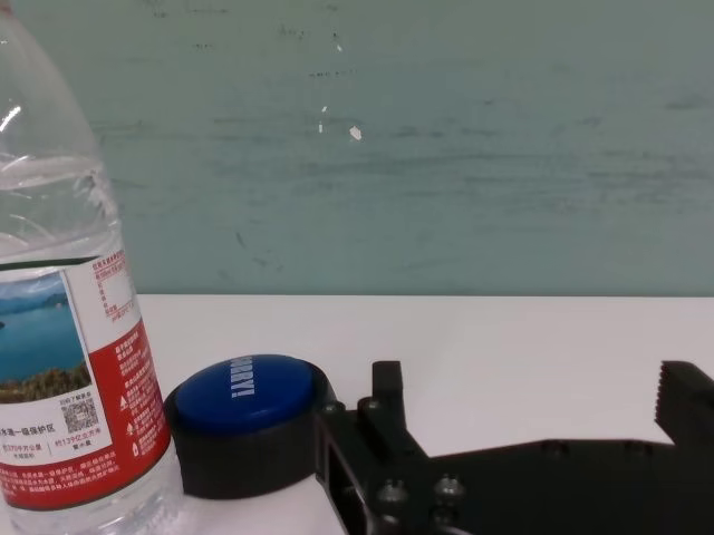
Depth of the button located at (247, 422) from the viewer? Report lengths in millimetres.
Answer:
Approximately 286 mm
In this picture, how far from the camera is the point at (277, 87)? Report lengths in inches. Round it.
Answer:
Approximately 19 in
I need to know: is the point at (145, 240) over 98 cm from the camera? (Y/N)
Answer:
N
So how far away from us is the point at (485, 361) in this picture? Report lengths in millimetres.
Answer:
Approximately 395 mm
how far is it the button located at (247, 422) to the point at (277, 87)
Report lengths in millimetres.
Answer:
Approximately 282 mm
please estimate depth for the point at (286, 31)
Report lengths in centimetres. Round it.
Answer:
Approximately 47 cm
